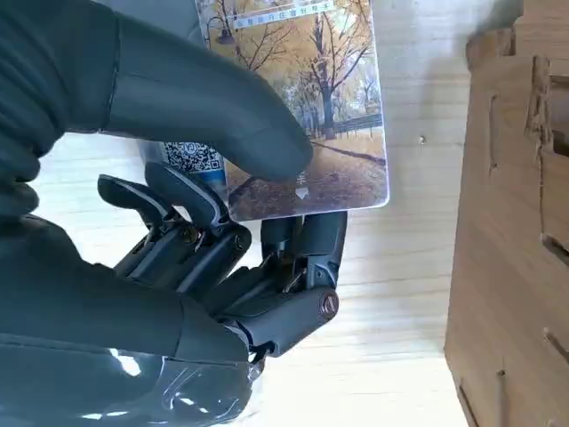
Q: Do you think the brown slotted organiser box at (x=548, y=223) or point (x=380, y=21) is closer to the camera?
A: The brown slotted organiser box at (x=548, y=223).
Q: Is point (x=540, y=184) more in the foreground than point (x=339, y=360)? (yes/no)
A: Yes.
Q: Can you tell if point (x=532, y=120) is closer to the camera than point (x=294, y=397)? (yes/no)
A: Yes.
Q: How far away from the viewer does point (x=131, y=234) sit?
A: 197 millimetres.
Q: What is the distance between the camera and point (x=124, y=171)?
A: 183 millimetres.
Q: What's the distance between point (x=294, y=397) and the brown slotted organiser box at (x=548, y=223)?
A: 177 millimetres.
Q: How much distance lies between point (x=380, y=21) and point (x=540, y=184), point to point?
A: 85 millimetres.
